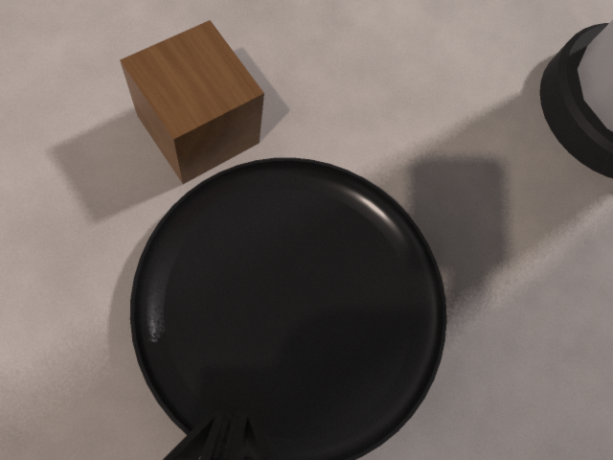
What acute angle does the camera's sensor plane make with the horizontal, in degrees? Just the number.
21
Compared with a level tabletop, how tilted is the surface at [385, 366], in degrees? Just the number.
0
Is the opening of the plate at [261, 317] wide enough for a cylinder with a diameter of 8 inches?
no
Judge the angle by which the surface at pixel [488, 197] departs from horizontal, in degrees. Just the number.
0
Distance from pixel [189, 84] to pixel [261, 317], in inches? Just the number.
4
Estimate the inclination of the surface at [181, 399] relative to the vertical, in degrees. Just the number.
64
